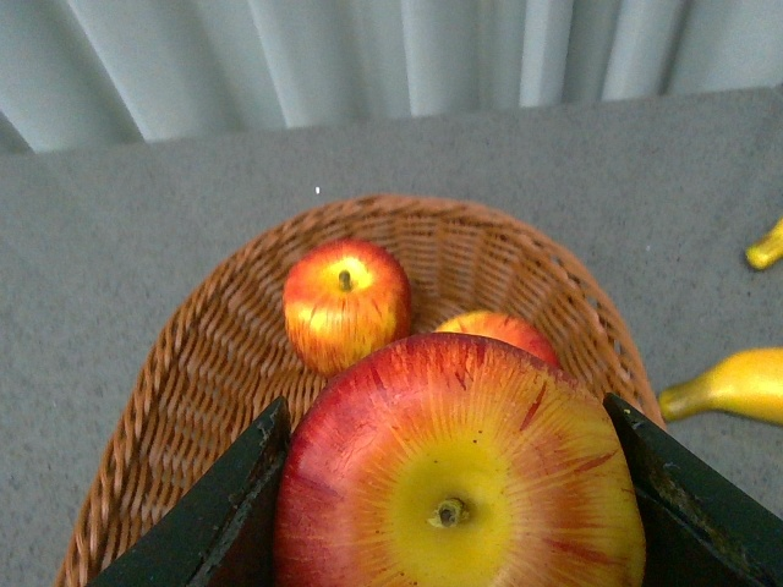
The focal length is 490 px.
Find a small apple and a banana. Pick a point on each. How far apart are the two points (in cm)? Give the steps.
Small apple: at (346, 292), depth ≈ 24.1 cm
Banana: at (743, 385), depth ≈ 24.4 cm
Gap in the image plane ≈ 20.5 cm
Depth gap = 24.4 - 24.1 = 0.3 cm
Distance = sqrt(gap in the image plane^2 + depth gap^2) = sqrt(20.5^2 + 0.3^2) = 20.5 cm
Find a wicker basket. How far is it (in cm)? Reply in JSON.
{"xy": [222, 357], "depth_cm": 27.6}
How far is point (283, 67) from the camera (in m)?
0.462
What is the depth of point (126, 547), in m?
0.202
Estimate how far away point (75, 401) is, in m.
0.320
